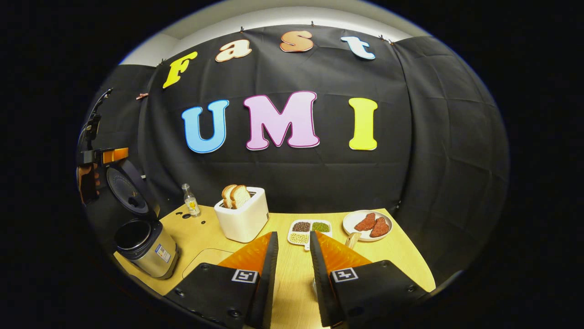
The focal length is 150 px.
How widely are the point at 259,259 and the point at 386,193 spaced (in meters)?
0.85

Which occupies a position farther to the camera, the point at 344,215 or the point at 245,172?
the point at 245,172

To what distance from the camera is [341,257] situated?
0.278 ft

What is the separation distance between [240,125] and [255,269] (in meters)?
0.70

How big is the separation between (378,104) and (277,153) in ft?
2.02

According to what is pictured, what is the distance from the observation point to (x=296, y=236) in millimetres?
465

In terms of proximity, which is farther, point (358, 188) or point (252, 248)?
point (358, 188)

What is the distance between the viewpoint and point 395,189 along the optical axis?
2.314 ft

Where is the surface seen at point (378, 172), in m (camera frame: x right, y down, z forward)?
(0.460, 0.028, 0.685)

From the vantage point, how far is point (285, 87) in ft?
1.99

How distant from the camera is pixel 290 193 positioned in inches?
28.55

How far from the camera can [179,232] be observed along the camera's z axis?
0.42 metres

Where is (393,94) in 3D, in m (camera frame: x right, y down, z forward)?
(0.582, -0.477, 0.585)

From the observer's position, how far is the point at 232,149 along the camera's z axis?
68.3 centimetres

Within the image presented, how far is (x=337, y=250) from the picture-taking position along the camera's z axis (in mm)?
97

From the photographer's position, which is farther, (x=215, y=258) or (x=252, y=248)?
(x=215, y=258)

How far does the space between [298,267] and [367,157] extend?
0.63 m
